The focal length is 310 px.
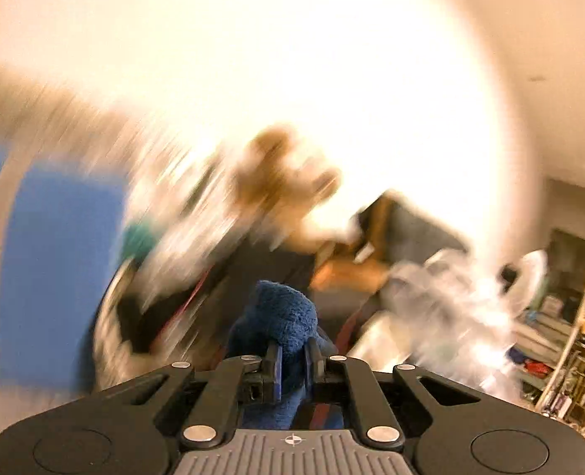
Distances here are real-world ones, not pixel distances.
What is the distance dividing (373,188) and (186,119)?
0.618 m

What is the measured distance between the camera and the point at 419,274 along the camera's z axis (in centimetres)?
59.3

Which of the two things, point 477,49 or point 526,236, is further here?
point 526,236

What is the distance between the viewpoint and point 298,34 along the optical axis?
744 millimetres

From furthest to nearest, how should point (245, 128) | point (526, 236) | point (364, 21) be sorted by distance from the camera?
point (526, 236)
point (364, 21)
point (245, 128)

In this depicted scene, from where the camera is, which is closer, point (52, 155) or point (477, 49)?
point (52, 155)

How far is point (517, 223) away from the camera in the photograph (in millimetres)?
1853

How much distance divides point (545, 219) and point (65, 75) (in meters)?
3.402

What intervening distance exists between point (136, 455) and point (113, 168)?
52.7 cm

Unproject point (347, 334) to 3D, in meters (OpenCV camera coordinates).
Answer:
(0.067, 0.117, 0.363)

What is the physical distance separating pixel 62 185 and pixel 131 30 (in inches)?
18.24

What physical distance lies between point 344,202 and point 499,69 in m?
1.378

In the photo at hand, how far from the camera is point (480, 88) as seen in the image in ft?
4.054

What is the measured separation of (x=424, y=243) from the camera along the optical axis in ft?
2.402

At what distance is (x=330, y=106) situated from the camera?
0.847 m

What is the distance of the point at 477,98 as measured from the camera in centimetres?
124.0

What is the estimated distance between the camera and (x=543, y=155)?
1899 mm

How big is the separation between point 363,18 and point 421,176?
0.621 metres

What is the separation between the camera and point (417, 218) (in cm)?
76.2

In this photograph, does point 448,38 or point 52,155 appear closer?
point 52,155

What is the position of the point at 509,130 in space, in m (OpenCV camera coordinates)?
(1.303, -0.690, 1.489)

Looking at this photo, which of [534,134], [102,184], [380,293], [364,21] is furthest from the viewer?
[534,134]

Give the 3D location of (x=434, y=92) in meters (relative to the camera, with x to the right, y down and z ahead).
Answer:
(0.556, -0.589, 1.061)
